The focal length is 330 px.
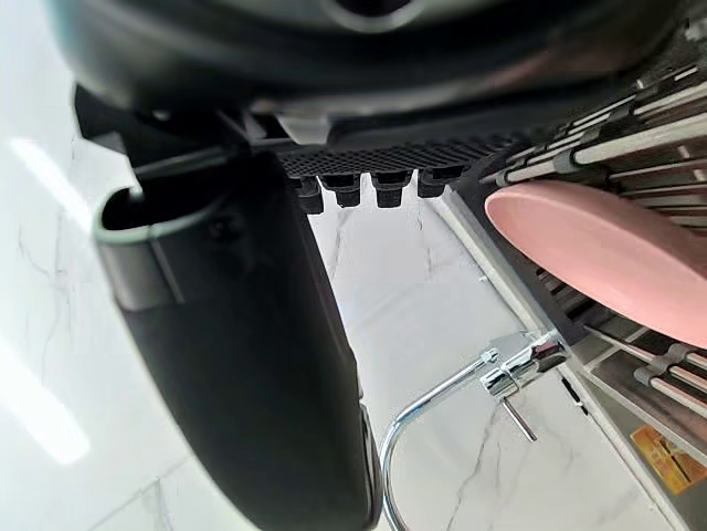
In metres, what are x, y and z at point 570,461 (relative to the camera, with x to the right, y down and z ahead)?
(0.346, 0.309, 0.544)

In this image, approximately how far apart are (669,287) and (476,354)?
1.094 feet

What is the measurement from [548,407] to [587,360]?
0.215 meters

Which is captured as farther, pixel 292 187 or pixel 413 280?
pixel 413 280

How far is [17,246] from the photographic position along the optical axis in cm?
55.1

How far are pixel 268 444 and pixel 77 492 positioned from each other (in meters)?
0.815

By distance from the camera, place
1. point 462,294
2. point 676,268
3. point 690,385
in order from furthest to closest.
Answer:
point 462,294
point 690,385
point 676,268

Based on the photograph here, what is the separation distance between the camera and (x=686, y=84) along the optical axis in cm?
16.4

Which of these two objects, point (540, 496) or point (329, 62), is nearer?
point (329, 62)

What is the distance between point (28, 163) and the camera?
536 mm

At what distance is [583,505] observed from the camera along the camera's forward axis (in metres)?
0.552

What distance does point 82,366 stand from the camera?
1.864 ft

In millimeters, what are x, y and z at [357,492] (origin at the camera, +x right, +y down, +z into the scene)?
(0, 49, 74)

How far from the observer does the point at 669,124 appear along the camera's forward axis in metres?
0.168

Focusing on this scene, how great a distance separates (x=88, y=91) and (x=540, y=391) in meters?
0.625

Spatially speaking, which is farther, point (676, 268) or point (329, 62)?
point (676, 268)

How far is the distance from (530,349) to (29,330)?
2.563 feet

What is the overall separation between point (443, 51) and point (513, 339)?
53.2 cm

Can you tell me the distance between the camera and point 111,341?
0.559 metres

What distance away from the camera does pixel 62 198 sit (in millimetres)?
538

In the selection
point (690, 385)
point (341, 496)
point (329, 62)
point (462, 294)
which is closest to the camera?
point (329, 62)

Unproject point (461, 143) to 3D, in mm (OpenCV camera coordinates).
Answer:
(22, -27, 72)

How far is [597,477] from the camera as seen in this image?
54.4 centimetres
